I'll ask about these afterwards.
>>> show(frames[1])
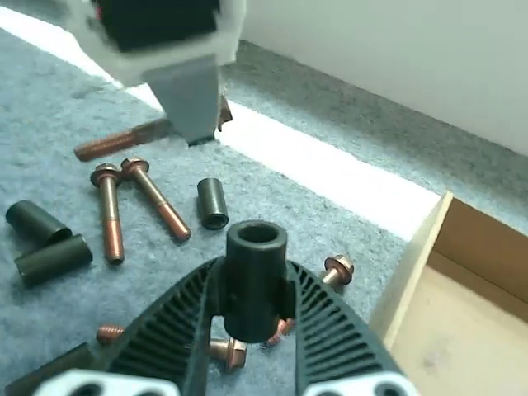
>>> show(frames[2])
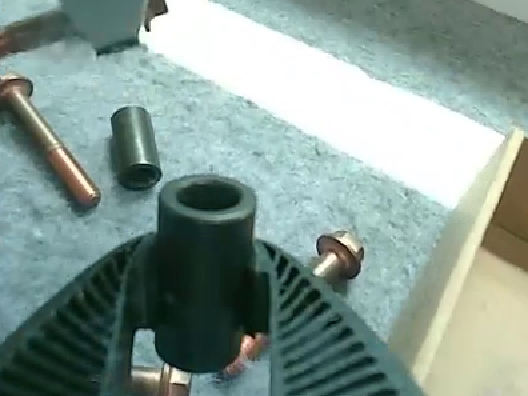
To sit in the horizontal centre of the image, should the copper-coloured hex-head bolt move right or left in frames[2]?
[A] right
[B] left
[A]
